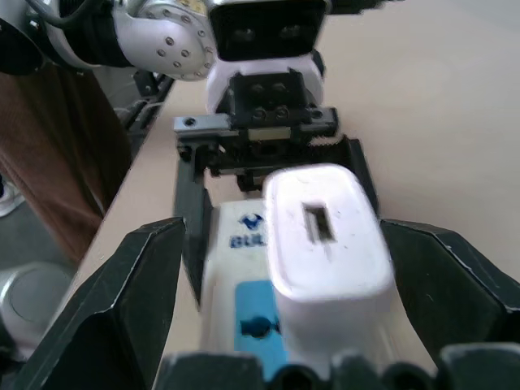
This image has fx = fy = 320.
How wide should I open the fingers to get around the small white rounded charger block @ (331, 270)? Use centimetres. 2.7 cm
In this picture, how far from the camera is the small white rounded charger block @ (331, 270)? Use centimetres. 7.0 cm
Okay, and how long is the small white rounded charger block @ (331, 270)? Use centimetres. 5.2 cm
